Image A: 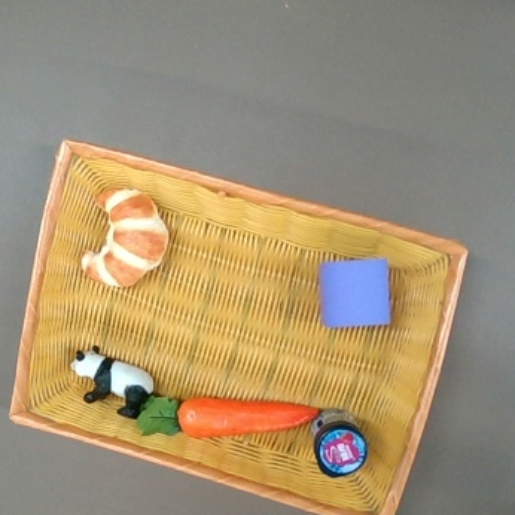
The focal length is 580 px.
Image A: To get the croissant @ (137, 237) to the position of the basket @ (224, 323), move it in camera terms 0.084 m to the right, 0.083 m down and 0.051 m forward.
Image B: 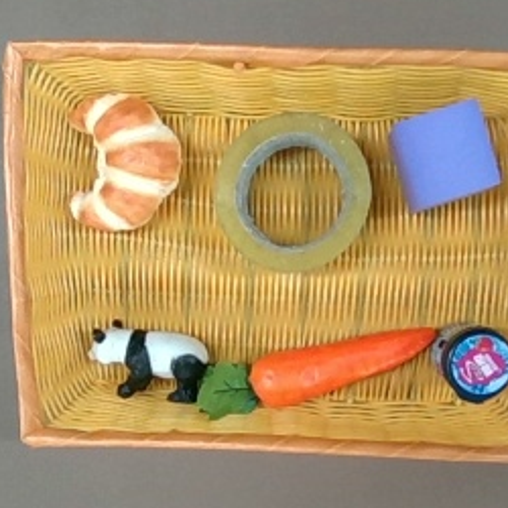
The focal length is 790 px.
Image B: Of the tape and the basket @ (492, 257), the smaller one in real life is the tape.
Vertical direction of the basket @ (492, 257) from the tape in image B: down
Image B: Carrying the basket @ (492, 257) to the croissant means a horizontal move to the left in the frame.
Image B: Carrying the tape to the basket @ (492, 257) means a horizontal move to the right in the frame.
